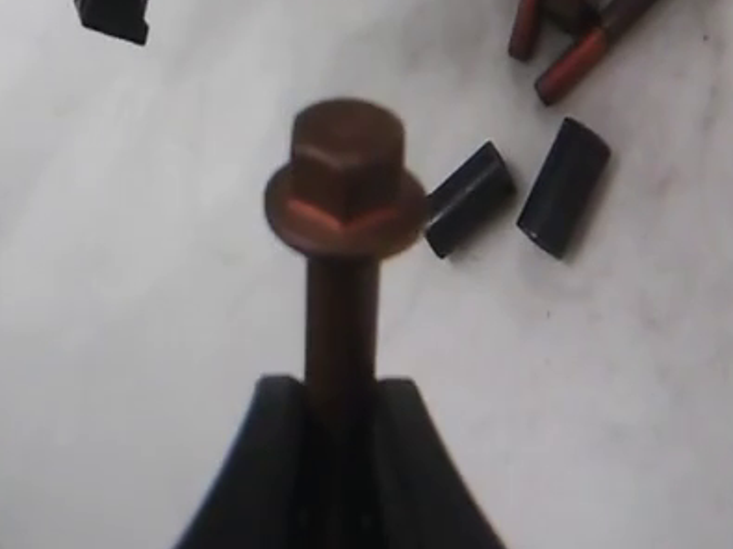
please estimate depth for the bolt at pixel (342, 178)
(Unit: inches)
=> 3.5
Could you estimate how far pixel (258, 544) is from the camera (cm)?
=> 8.8
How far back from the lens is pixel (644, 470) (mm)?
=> 279
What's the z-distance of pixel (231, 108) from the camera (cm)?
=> 35.1
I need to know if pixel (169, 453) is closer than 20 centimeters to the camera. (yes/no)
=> no
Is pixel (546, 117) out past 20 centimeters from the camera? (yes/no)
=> yes
